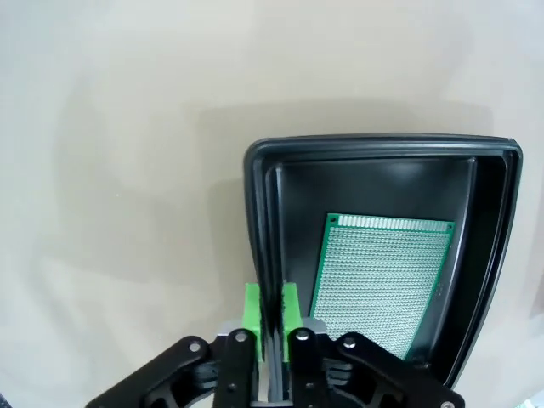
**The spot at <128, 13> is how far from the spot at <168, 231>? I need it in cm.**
11.7 cm.

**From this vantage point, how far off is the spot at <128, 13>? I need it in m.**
0.119 m.

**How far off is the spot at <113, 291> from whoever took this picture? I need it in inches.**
6.5 in.

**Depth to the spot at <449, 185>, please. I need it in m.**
0.144 m.

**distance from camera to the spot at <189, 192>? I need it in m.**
0.150 m.

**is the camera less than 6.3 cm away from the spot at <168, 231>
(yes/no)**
No.

